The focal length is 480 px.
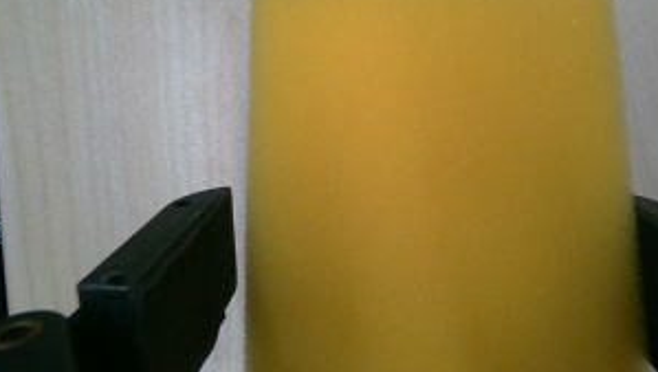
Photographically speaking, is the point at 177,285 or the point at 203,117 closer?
the point at 177,285

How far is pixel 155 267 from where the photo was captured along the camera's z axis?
0.069 m

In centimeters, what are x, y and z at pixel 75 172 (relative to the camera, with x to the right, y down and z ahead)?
(-6.6, -0.4, 13.1)

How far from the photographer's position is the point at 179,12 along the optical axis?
13.3 centimetres

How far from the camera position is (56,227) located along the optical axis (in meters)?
0.130

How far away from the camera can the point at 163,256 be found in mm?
72

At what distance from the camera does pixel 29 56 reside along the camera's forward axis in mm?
137

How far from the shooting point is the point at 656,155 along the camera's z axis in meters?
0.113

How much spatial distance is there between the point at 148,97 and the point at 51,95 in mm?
27

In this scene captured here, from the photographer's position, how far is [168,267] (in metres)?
0.070

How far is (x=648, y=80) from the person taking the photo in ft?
0.379

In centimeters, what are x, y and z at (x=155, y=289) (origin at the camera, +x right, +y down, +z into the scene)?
(-2.3, 1.4, 6.6)

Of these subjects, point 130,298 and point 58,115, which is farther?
point 58,115

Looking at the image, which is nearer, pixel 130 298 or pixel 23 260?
pixel 130 298

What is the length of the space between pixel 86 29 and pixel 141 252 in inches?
3.57

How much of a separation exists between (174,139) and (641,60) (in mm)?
123

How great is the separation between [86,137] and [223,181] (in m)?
0.039
